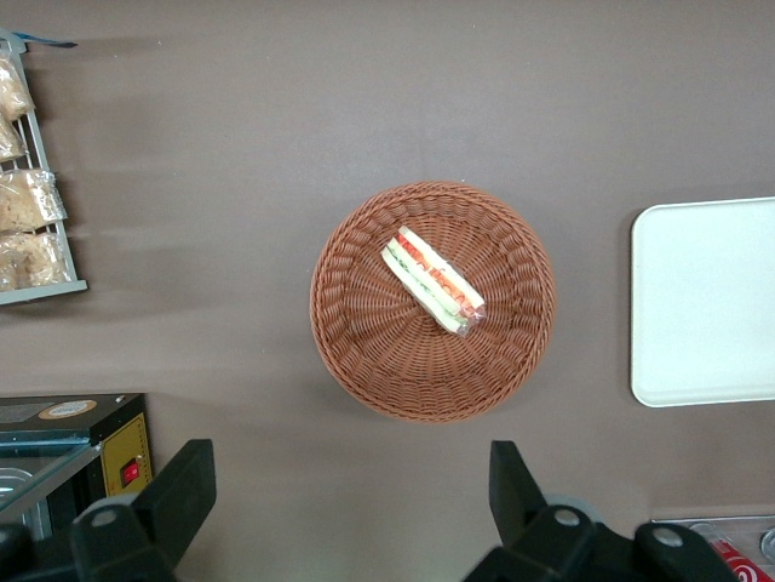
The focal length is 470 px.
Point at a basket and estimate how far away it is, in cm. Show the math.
Location: (363, 352)
Edge pixels: (310, 302), (555, 302)
Apparent size = 555 − 310 = 245 px
Physical size ≈ 29.0 cm
Depth = focal length × physical size ÷ apparent size = 470 × 29.0 ÷ 245 = 55.6 cm
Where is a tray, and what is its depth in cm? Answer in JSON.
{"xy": [709, 303], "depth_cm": 60.7}
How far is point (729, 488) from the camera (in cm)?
64.5
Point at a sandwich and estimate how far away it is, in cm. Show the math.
Location: (432, 280)
Edge pixels: (416, 296), (449, 264)
Apparent size = √((449 − 416)² + (296 − 264)²) = 46 px
Physical size ≈ 5.0 cm
Depth = focal length × physical size ÷ apparent size = 470 × 5.0 ÷ 46 = 51.1 cm
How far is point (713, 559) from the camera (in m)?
0.091
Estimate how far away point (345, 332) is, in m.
0.602
